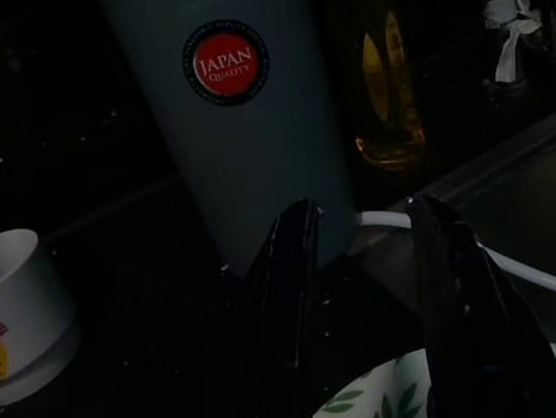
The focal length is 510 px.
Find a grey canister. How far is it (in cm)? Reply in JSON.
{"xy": [219, 73], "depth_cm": 26.8}
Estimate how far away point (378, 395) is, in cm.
21.0
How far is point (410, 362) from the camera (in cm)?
21.6
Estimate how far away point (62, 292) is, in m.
0.323
